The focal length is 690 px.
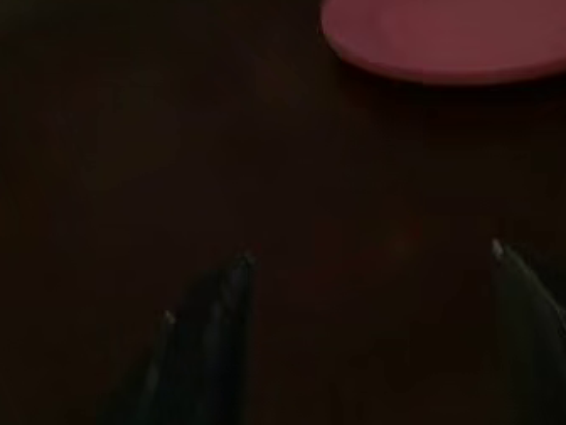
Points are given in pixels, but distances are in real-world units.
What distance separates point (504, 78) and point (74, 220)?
0.770ft

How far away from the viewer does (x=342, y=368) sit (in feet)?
0.825

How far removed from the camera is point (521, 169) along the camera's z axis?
0.302m

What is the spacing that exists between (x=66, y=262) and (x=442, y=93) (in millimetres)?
210

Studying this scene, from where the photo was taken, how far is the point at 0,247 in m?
0.369

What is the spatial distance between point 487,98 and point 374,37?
96 mm

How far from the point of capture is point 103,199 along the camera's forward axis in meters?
0.376

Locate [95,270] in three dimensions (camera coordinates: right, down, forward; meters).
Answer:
(-0.089, 0.027, 0.334)

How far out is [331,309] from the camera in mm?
274

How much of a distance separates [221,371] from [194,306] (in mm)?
13

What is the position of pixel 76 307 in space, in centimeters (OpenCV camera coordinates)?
(-9.3, 4.3, 31.8)

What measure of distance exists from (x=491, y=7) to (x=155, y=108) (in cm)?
21.8

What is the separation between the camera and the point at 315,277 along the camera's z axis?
289 mm

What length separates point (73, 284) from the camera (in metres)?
0.330

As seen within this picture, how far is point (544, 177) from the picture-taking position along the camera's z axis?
0.295 meters

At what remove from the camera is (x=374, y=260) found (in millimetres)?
288

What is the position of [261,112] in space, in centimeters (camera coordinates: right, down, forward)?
(-1.2, -5.8, 39.6)

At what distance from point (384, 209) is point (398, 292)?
0.164 ft
